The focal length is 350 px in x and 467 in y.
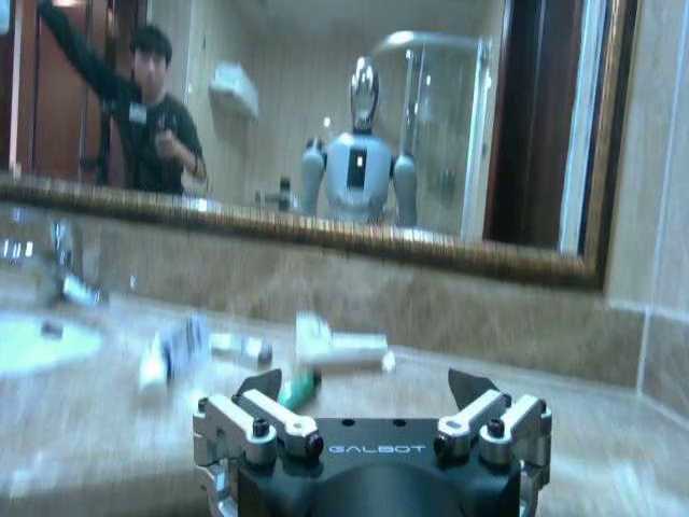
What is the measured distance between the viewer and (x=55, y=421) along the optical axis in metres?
0.33

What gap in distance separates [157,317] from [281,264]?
25.3 cm

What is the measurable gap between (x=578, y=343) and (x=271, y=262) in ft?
2.00

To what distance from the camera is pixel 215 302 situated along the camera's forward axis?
29.40 inches

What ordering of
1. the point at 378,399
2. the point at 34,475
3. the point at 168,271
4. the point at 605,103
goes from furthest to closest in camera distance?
the point at 168,271
the point at 605,103
the point at 378,399
the point at 34,475

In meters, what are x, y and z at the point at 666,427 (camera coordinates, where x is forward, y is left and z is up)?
(0.524, -0.482, -0.181)

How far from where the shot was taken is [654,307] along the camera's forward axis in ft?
2.08

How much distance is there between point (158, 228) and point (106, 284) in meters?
0.16

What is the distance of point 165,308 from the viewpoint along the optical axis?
2.462 feet

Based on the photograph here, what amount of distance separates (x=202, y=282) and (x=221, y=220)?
11.0 centimetres

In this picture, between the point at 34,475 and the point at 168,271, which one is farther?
the point at 168,271

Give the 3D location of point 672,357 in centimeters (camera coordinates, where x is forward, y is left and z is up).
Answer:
(58.1, -54.3, -11.3)

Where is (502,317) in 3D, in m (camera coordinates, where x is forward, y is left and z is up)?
(0.672, -0.298, -0.073)

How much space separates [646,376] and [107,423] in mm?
830

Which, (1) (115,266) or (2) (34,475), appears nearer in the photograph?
(2) (34,475)

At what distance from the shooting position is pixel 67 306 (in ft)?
2.24

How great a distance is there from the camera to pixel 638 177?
647 millimetres

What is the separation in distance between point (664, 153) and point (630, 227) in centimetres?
11.6

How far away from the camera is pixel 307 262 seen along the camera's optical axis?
72.0cm

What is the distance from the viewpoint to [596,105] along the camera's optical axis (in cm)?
62.0

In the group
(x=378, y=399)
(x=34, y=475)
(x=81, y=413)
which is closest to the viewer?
(x=34, y=475)

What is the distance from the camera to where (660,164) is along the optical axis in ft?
2.10
